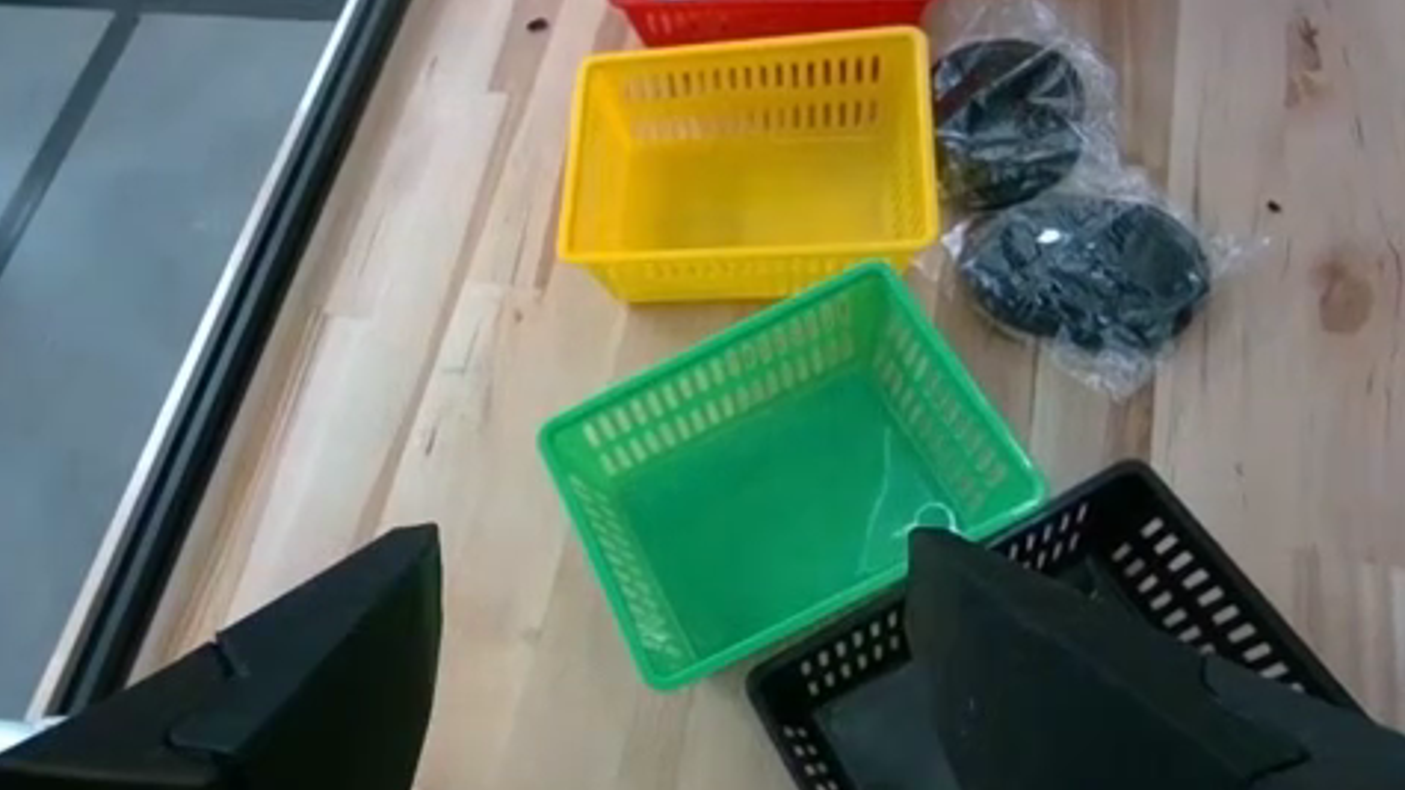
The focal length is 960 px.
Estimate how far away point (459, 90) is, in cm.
52.8
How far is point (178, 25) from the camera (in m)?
1.923
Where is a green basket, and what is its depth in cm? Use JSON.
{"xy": [755, 466], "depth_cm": 40.4}
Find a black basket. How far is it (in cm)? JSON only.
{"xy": [1119, 542], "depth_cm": 34.6}
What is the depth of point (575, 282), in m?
0.462
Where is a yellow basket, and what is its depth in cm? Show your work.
Location: (749, 179)
Opposite edges: (736, 42), (754, 296)
Size in the image = √((754 - 736)² + (296 - 42)²) = 255 px
Actual size ≈ 11.5 cm
Distance = focal length · actual size / size in the image = 960 · 11.5 / 255 = 43.3 cm
